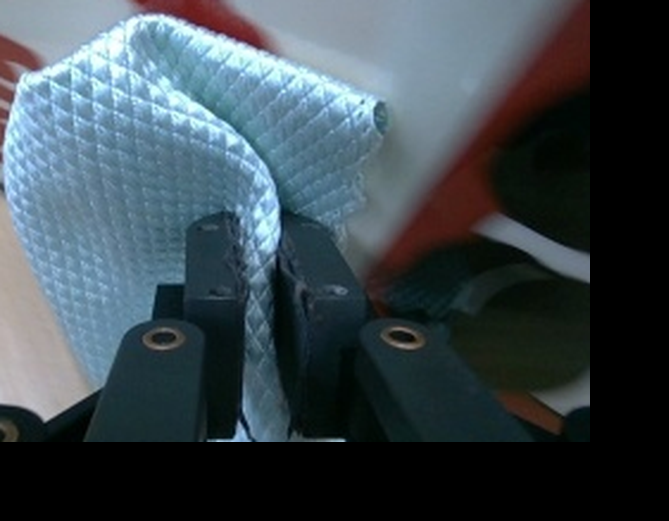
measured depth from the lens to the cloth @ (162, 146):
0.09 m
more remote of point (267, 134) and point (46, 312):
Point (46, 312)
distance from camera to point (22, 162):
0.09 m
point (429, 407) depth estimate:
0.06 m
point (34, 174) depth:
0.09 m
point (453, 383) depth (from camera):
0.06 m
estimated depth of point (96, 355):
0.12 m
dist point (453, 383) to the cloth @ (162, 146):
0.06 m
